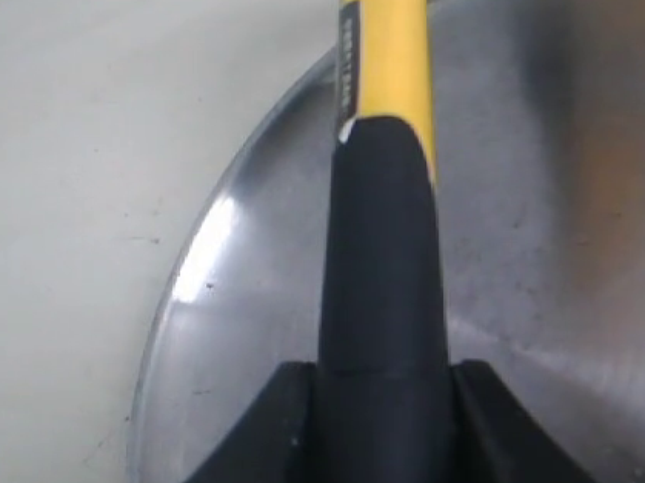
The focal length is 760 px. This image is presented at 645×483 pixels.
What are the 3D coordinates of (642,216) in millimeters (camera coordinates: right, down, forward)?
(66, -5, 152)

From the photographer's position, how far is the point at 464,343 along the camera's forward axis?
0.168 m

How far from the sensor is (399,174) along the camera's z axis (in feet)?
0.351

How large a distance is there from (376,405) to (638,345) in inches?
2.94

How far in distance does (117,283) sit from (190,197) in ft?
0.129

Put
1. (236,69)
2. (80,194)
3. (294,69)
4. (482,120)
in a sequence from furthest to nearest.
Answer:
(80,194) → (236,69) → (294,69) → (482,120)

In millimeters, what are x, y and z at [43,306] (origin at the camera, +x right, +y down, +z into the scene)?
(-103, 24, 294)

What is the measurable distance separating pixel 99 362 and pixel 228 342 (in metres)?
0.073

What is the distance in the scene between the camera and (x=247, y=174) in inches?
8.62

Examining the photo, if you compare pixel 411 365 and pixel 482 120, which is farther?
pixel 482 120

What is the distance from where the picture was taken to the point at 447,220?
0.598 feet

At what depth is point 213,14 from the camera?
0.308 metres

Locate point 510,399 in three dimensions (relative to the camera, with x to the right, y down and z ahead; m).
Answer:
(0.025, 0.021, 0.101)

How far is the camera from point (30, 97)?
384 mm

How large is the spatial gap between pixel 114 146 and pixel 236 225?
0.118m

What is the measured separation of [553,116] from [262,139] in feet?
0.280

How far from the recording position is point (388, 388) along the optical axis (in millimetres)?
93

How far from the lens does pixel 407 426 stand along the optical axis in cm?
9.2

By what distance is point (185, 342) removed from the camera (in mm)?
210

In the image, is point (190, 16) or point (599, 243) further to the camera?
point (190, 16)

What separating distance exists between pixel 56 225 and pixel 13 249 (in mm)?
27

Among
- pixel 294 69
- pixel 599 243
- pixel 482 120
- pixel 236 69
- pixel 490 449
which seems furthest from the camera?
pixel 236 69
